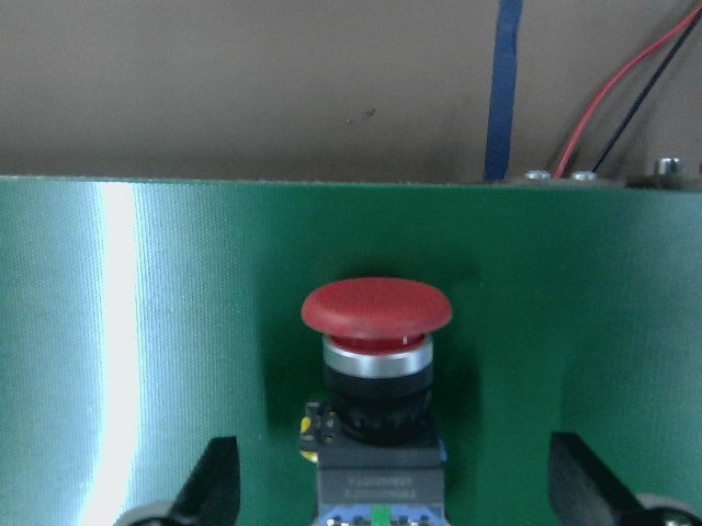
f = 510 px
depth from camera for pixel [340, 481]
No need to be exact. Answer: 5 in
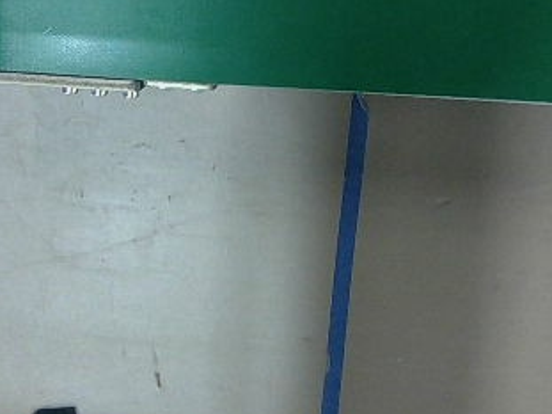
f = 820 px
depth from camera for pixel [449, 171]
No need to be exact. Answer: 18 in
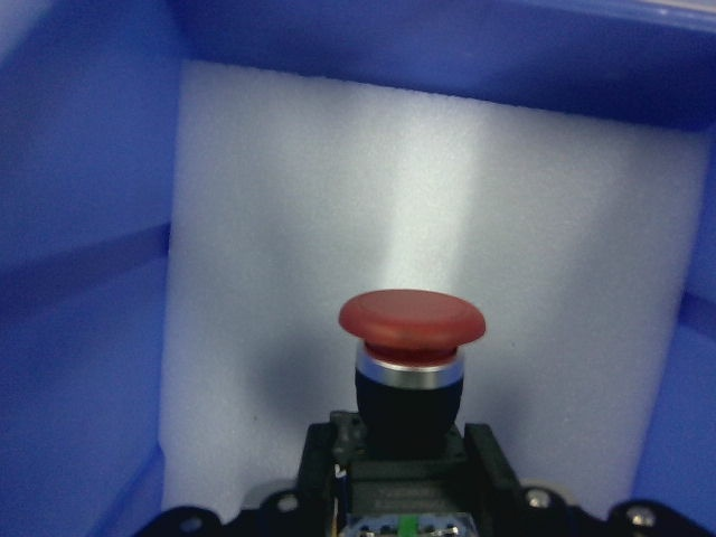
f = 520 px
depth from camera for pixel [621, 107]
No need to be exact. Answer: 7 in
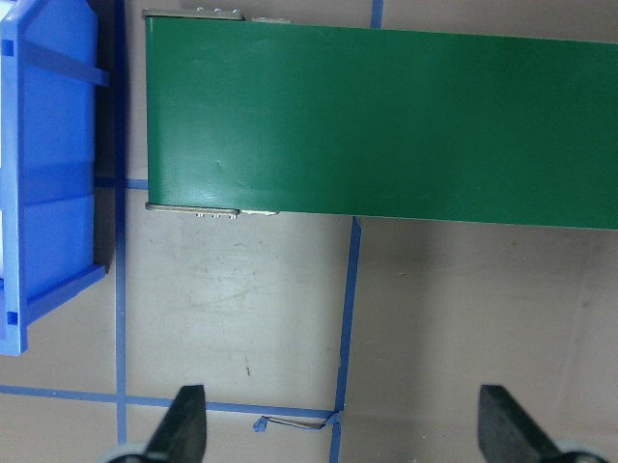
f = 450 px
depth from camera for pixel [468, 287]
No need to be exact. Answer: 18 in
